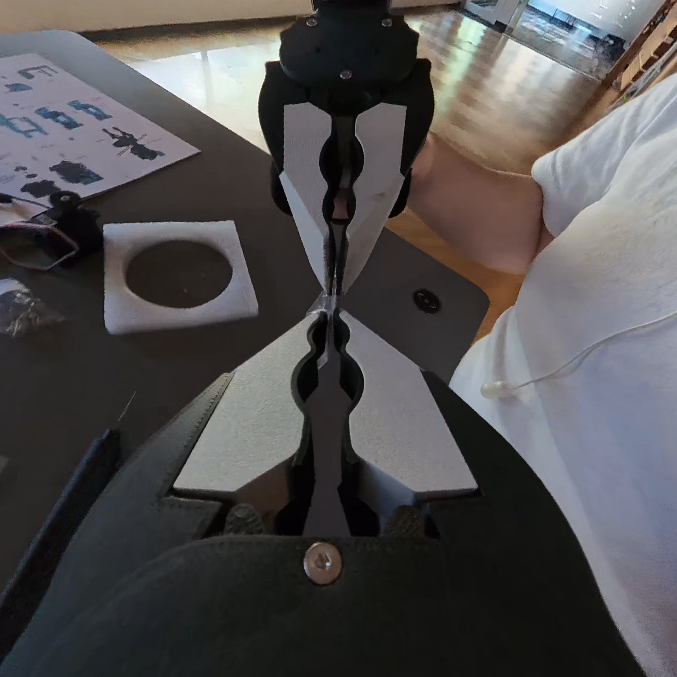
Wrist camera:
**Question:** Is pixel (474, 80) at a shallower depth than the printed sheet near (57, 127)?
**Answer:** No.

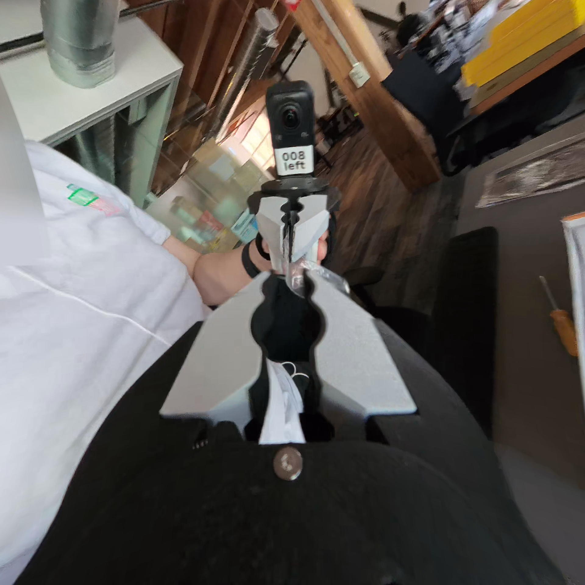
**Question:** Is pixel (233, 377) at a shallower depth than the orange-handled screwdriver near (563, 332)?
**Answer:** Yes.

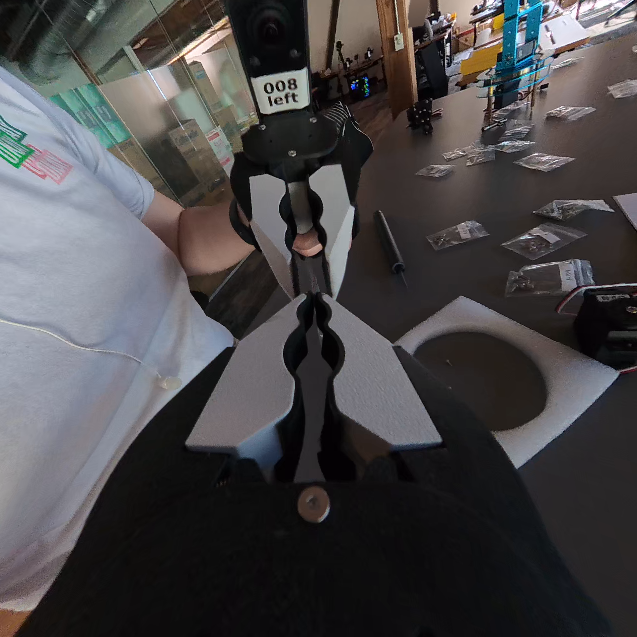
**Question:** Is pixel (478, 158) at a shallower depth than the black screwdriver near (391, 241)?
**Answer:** No.

